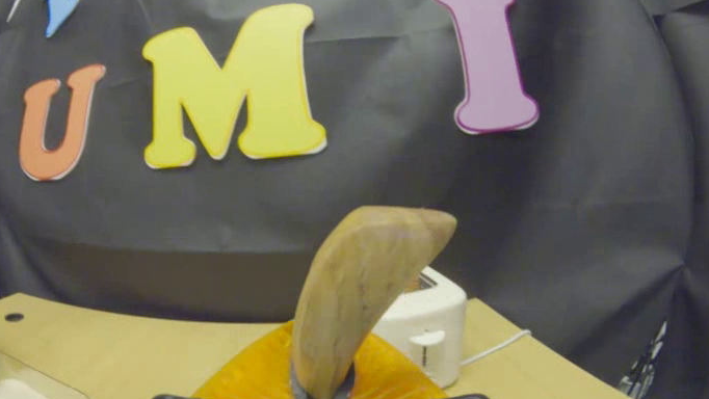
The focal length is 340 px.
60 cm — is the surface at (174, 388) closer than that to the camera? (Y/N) Y.
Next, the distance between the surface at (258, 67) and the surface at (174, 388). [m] 0.599 m.
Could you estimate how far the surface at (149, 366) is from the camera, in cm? 40.9 cm.
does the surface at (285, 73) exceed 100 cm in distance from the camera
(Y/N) N.
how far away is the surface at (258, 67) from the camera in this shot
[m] 0.532 m.
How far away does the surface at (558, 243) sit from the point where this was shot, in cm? 53.9 cm.
